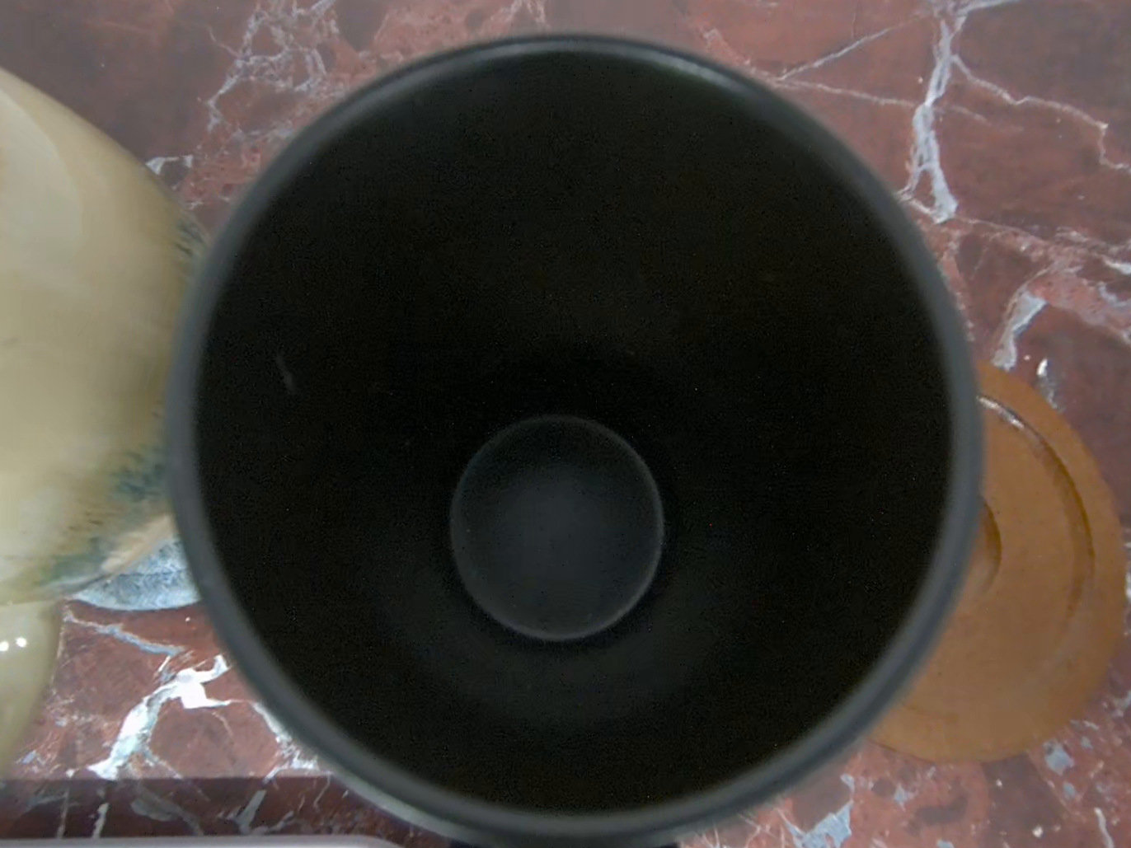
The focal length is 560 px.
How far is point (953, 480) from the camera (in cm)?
6.0
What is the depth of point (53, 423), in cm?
8.8
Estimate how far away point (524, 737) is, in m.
0.085
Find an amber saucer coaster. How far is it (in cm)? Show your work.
Location: (1016, 670)
Opposite edges: (974, 759), (1072, 429)
Size in the image = √((1072 − 974)² + (759 − 429)²) = 344 px
True size ≈ 9.5 cm
Depth = focal length × true size / size in the image = 560 × 9.5 / 344 = 15.5 cm
